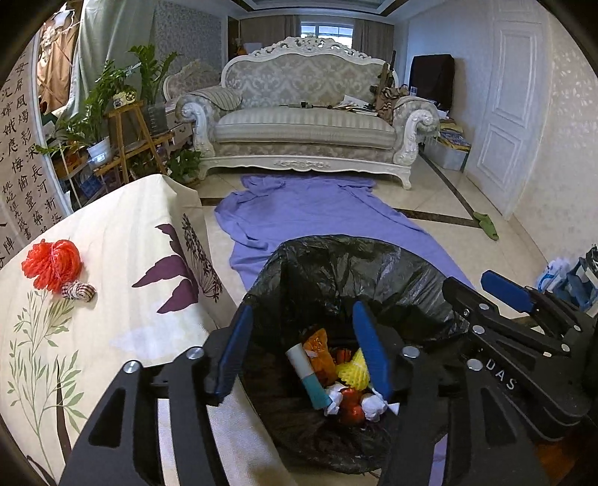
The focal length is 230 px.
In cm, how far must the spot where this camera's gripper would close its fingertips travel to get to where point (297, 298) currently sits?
15.5

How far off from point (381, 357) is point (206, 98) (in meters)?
1.75

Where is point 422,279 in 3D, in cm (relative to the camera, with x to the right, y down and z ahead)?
(15.6, 3.6, 26.6)

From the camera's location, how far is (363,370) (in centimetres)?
27.5

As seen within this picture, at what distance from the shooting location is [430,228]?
1.25 meters

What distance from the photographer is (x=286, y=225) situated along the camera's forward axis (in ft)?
3.94

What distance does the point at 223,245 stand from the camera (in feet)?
3.62

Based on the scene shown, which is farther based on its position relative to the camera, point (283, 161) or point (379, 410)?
point (283, 161)

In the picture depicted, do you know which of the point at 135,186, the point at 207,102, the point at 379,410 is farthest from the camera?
the point at 207,102

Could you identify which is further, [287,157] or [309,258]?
[287,157]

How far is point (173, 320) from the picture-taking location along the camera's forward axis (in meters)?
0.14

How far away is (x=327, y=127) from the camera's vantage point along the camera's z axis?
1308 millimetres

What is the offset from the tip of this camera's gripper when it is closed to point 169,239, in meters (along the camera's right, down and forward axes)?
(-0.130, -0.046, 0.068)

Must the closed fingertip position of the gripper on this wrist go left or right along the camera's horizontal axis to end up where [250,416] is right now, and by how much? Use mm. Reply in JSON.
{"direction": "left", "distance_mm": 29}

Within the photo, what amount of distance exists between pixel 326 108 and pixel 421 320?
62.03 inches

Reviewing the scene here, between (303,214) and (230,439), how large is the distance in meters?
1.22

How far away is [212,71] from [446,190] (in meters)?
3.91

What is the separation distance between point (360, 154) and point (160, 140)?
4.297ft

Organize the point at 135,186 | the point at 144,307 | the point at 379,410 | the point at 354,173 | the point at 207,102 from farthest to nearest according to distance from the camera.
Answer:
the point at 354,173
the point at 207,102
the point at 135,186
the point at 379,410
the point at 144,307

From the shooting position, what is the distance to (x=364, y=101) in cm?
160.3

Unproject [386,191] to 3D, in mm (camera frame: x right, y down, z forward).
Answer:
(600, -425, 1520)

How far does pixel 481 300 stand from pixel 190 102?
1793 mm

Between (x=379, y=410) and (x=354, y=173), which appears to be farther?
(x=354, y=173)

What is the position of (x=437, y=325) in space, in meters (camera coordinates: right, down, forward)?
(0.171, 0.093, 0.243)

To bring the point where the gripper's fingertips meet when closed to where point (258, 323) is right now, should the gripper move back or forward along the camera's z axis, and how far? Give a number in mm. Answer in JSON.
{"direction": "forward", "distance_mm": 108}

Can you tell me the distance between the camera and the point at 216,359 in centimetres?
7.4

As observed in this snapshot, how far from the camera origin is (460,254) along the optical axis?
3.571 feet
